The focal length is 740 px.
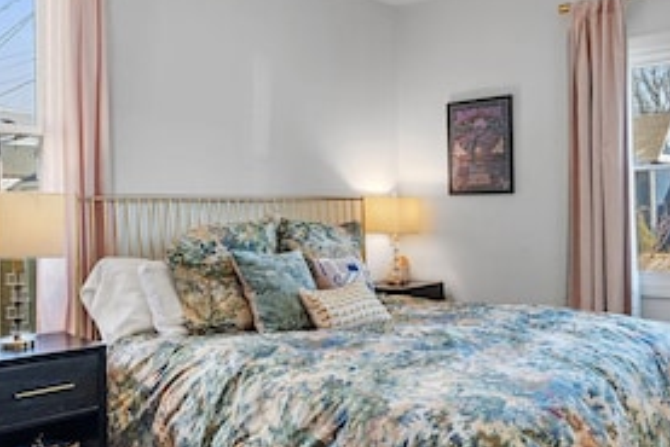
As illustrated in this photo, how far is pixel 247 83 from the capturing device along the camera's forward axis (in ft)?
13.9

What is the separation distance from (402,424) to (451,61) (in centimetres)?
349

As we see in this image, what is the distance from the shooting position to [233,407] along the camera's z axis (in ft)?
7.95

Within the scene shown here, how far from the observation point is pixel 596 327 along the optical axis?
2904mm

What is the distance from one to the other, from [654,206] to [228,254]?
8.00 ft

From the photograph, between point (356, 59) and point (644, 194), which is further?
point (356, 59)

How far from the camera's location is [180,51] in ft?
12.7

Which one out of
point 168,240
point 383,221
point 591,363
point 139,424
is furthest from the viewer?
point 383,221

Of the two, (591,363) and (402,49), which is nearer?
(591,363)

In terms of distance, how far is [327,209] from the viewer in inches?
185

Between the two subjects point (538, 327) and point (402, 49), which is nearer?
point (538, 327)

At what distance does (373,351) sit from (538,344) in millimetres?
581

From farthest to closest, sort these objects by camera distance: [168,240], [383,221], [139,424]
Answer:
1. [383,221]
2. [168,240]
3. [139,424]

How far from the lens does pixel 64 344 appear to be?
115 inches

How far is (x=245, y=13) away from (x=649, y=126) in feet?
7.81

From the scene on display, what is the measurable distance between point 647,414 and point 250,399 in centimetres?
123

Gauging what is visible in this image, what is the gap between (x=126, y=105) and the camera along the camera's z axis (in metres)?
3.61

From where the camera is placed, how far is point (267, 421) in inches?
89.9

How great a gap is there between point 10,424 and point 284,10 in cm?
286

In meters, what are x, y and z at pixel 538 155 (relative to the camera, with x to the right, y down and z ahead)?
(1.24, -0.42, 4.56)

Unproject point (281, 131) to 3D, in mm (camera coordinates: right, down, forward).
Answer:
(-326, -556, 4443)

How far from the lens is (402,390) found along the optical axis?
84.7 inches

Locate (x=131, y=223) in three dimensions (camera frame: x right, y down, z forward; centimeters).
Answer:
(-100, 0, 359)
